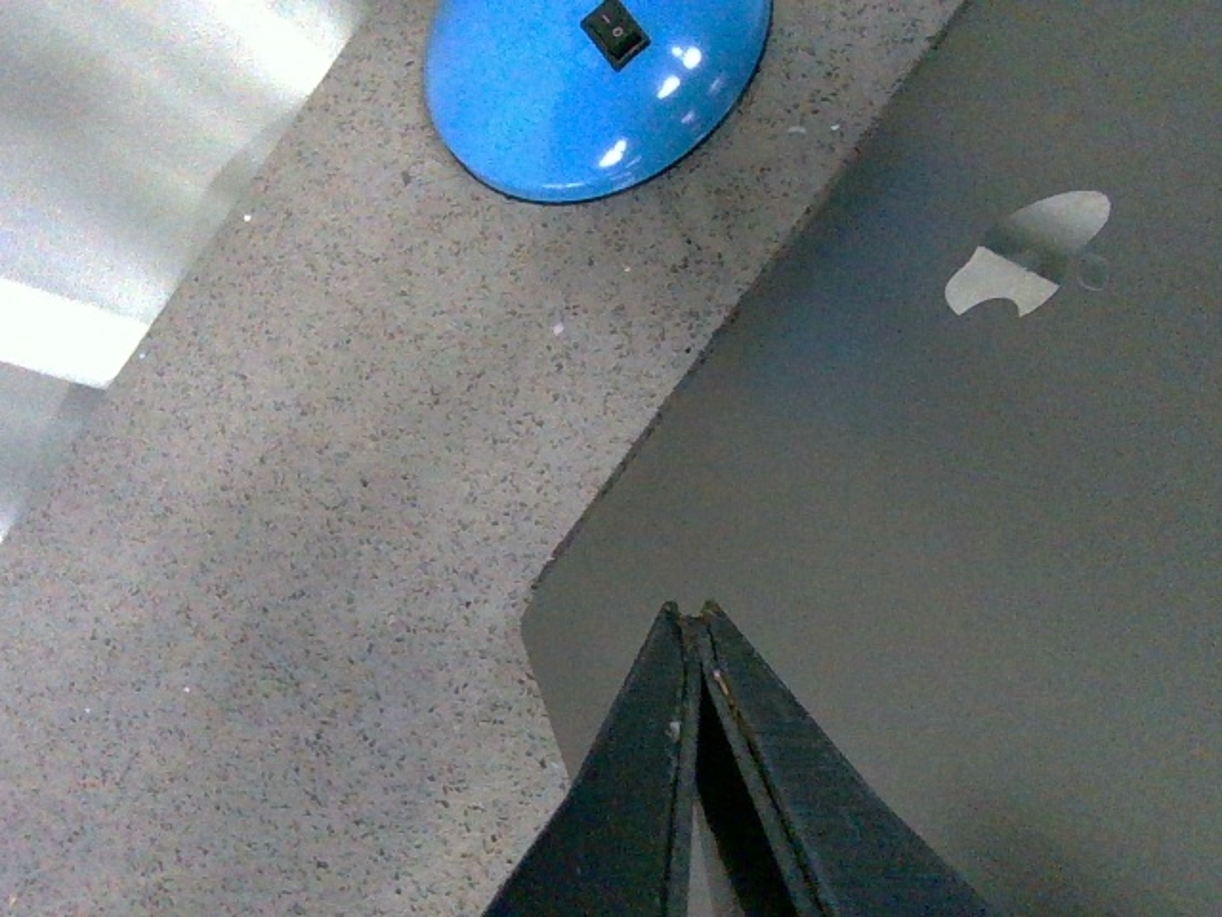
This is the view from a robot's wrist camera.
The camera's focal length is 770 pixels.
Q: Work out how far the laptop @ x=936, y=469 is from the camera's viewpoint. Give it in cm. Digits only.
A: 21.7
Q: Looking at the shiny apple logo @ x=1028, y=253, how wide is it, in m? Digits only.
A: 0.026
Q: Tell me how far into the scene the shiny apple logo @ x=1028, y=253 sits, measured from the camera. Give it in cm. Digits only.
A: 22.3
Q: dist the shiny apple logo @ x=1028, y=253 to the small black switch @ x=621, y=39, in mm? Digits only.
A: 149
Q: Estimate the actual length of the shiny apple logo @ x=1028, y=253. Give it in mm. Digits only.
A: 44
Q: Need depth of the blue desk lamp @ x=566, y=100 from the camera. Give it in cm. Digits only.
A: 27.3
